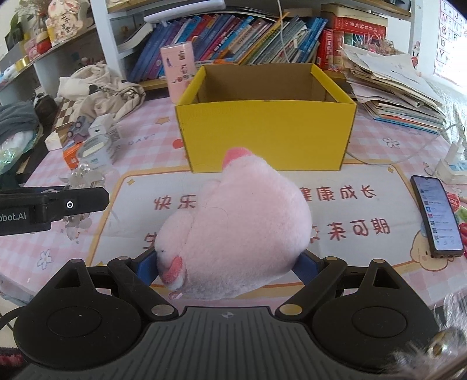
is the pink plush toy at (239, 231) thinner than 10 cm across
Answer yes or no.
yes
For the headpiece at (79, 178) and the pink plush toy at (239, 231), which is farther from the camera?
headpiece
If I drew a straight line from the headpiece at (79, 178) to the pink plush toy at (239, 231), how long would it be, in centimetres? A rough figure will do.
15
